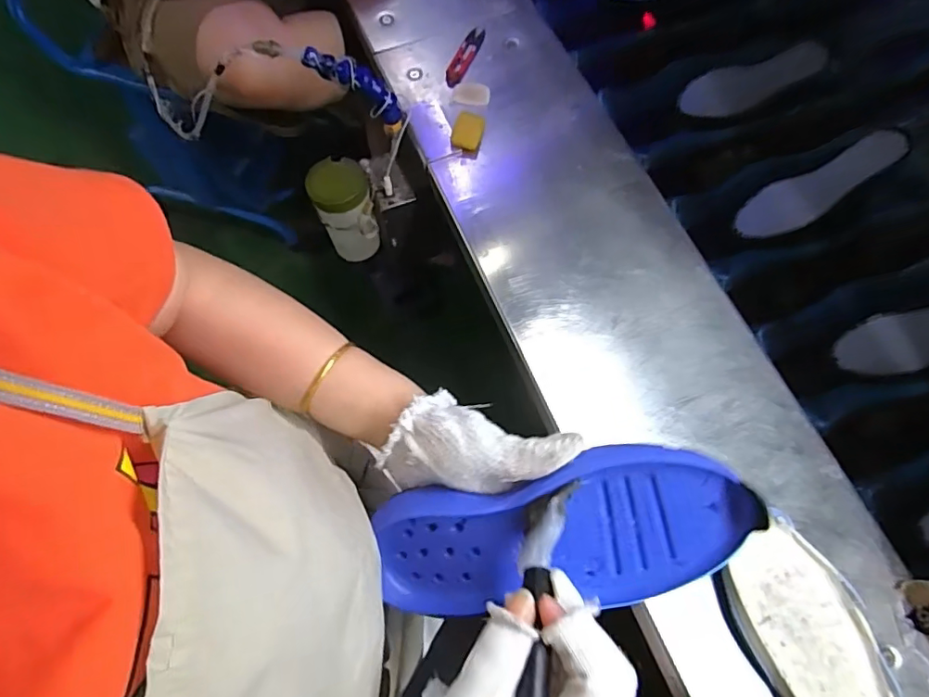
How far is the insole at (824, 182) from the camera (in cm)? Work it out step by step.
Opposite edges: (736, 230), (909, 145)
Actual size ≈ 23.2 cm
Size in pixels = √((909 - 736)² + (230 - 145)²) = 193 px
Focal length ≈ 540 px
Distance = focal length × actual size / size in pixels = 540 × 23.2 / 193 = 64.9 cm
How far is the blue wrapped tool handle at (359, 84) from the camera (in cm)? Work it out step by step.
Opposite edges: (305, 48), (403, 119)
Actual size ≈ 13.8 cm
Size in pixels = √((403 - 305)² + (119 - 48)²) = 121 px
Distance = focal length × actual size / size in pixels = 540 × 13.8 / 121 = 61.6 cm
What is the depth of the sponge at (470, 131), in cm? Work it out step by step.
Opposite edges: (474, 112), (462, 151)
Actual size ≈ 5.0 cm
Size in pixels = √((474 - 462)² + (151 - 112)²) = 41 px
Distance = focal length × actual size / size in pixels = 540 × 5.0 / 41 = 65.9 cm
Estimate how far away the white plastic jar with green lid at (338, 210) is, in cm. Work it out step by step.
Opposite edges: (324, 159), (372, 257)
Actual size ≈ 14.9 cm
Size in pixels = √((372 - 324)² + (257 - 159)²) = 109 px
Distance = focal length × actual size / size in pixels = 540 × 14.9 / 109 = 73.8 cm
